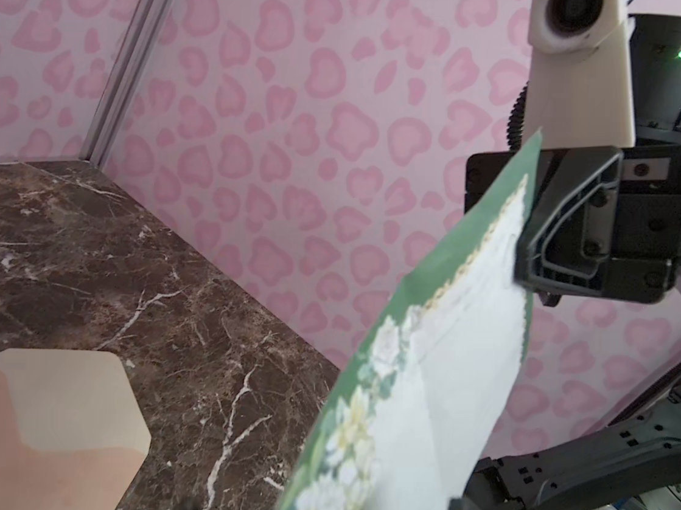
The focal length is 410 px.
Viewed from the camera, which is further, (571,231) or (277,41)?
(277,41)

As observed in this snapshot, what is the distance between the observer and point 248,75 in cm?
70.9

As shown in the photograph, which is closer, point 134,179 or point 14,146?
point 14,146

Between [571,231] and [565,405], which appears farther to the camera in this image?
[565,405]

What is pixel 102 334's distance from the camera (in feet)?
1.461

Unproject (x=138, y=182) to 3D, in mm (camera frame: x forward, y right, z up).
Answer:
(781, -390, 128)

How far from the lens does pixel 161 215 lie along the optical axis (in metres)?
0.785

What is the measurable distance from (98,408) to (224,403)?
0.483ft

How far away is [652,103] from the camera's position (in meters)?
0.253

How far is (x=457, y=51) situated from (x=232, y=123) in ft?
1.253

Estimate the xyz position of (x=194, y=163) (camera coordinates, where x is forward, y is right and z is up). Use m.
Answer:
(0.756, -0.271, 0.154)

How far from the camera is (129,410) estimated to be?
38.3cm

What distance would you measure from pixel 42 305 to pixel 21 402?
0.126 m

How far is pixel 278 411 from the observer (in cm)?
52.6

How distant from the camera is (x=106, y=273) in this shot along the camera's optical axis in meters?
0.524

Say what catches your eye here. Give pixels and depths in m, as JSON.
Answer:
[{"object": "envelope", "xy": [6, 441], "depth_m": 0.301}]

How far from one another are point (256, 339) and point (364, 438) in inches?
22.13

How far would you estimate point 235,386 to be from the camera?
0.513 meters
